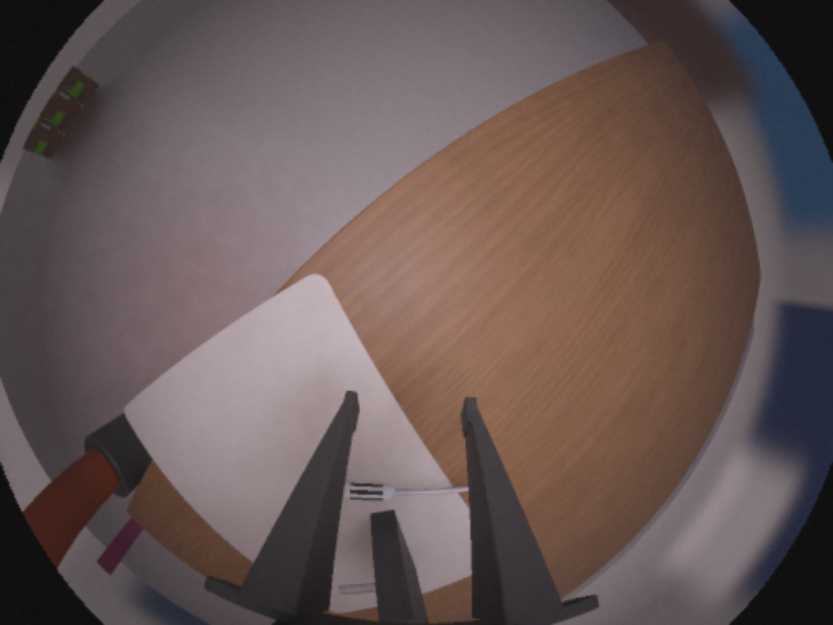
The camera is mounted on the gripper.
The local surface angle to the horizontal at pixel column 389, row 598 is 90°.
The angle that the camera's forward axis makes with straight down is 11°.
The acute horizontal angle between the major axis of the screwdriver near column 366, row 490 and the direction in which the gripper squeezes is 3°.
